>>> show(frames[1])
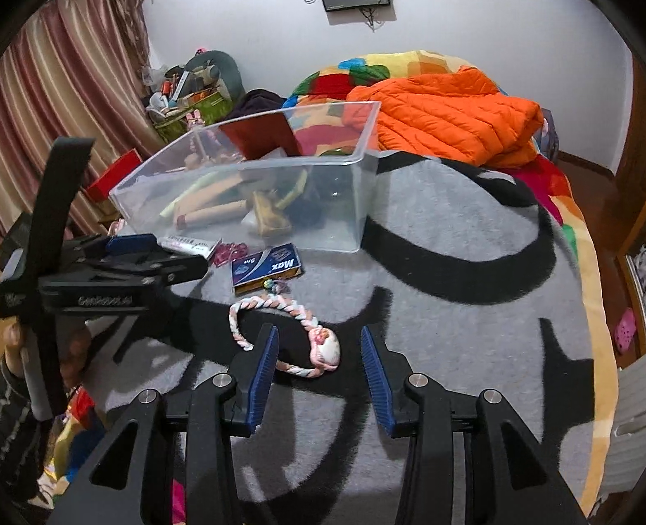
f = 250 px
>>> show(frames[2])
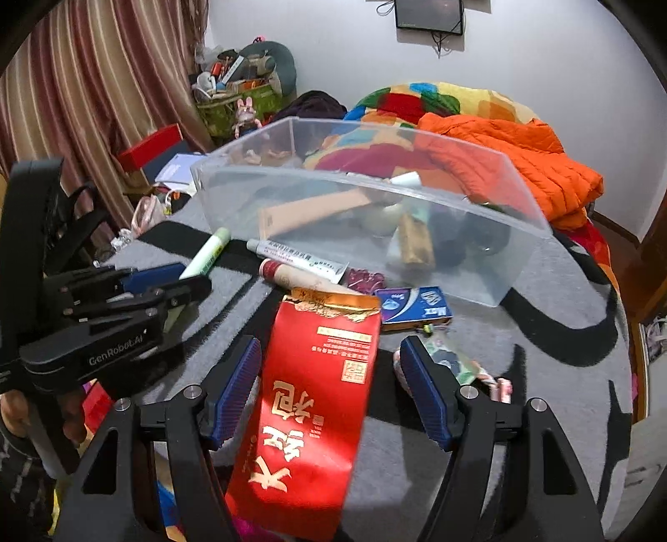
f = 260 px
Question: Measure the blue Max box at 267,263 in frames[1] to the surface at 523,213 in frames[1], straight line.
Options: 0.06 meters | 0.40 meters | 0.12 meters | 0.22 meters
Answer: 0.22 meters

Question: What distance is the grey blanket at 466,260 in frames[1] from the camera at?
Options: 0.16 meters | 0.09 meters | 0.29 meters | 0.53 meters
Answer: 0.16 meters

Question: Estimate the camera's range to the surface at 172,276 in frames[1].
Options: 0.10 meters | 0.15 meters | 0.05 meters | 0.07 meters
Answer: 0.15 meters

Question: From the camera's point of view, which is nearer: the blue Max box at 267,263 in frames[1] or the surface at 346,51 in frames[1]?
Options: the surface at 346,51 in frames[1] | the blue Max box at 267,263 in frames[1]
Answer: the blue Max box at 267,263 in frames[1]

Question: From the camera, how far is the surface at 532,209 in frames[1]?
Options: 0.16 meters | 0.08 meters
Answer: 0.16 meters

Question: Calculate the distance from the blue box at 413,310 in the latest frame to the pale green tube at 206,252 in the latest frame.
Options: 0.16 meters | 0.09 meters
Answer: 0.16 meters

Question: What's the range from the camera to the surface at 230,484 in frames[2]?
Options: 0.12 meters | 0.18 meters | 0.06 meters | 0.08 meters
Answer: 0.08 meters

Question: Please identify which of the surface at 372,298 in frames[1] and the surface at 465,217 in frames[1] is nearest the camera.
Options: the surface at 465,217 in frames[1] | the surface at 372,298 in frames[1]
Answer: the surface at 372,298 in frames[1]

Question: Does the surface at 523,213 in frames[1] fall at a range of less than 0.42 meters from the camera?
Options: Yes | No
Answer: Yes

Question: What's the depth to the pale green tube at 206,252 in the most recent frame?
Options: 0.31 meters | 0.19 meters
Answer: 0.19 meters

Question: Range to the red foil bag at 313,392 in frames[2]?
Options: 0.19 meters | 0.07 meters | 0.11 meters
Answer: 0.11 meters

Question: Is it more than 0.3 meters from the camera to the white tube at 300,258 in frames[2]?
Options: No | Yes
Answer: No

